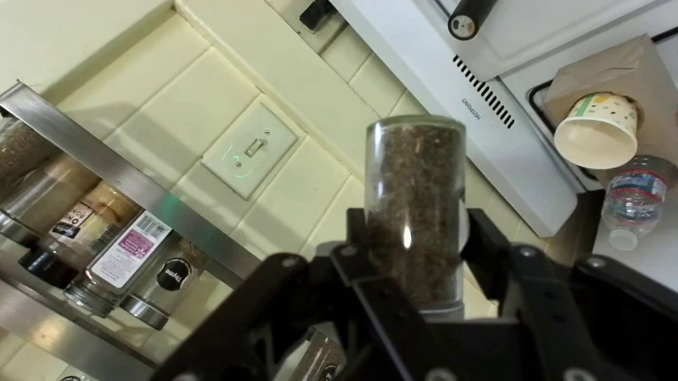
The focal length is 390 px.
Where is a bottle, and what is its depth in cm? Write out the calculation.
Pixel: (416, 196)
Opposite edges: (365, 216), (466, 216)
Apparent size = 466 − 365 = 101 px
Actual size ≈ 4.0 cm
Depth = focal length × actual size ÷ apparent size = 390 × 4.0 ÷ 101 = 15.4 cm
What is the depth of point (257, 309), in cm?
9.7
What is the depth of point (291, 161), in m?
0.520
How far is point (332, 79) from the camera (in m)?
0.564
